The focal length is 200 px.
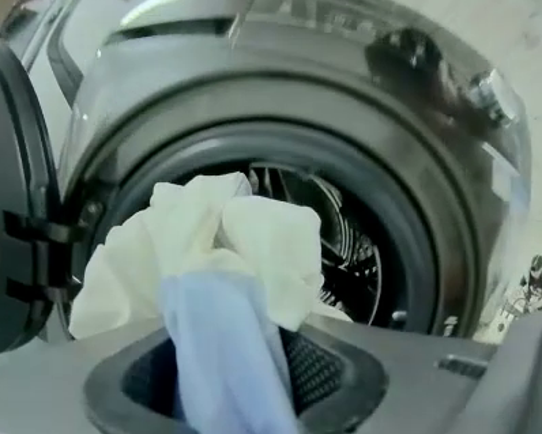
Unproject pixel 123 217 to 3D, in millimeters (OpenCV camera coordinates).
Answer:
(-152, 2, 178)

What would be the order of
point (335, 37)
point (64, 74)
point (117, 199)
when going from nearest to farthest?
1. point (335, 37)
2. point (117, 199)
3. point (64, 74)

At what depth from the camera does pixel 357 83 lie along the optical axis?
0.149 metres

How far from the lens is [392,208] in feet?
0.565

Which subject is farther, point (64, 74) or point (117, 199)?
point (64, 74)

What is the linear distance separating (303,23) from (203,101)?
0.384 ft

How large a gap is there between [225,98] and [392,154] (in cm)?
14.9

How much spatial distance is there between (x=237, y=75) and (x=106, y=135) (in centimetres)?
14.5

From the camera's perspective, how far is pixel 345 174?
17.1 centimetres

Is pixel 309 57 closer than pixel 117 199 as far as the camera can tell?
Yes

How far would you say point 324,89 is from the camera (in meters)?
0.152

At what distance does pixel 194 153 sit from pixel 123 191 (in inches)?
3.50

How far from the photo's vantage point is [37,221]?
127 millimetres

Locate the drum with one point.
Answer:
[341,242]

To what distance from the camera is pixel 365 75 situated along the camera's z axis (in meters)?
0.148

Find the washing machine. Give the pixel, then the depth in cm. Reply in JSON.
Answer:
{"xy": [335, 45], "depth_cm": 14.5}

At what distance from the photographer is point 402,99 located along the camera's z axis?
0.150 m

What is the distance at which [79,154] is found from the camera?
158mm

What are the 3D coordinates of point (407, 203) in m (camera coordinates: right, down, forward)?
(0.119, -0.010, 0.169)
